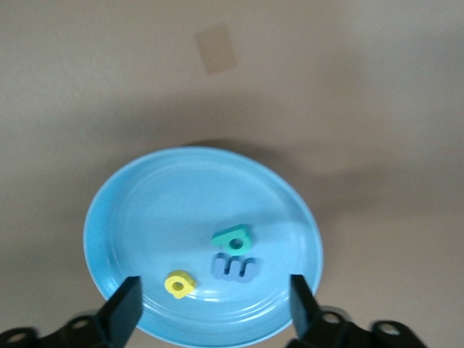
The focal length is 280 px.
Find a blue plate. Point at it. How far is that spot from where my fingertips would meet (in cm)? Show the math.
Where the fingertips would meet: at (216, 283), depth ≈ 16.4 cm
Blue plate: at (146, 210), depth ≈ 23.8 cm
Forward = object depth - fingertip depth = 23.8 - 16.4 = 7.4 cm
Right of the fingertips ≈ -6.4 cm
Down from the fingertips ≈ -3.4 cm
Distance = sqrt(forward^2 + right^2 + down^2) = sqrt(7.4^2 + (-6.4)^2 + (-3.4)^2) = 10.4 cm
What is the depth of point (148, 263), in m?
0.257
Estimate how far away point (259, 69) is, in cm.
20.0
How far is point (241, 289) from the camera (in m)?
0.262
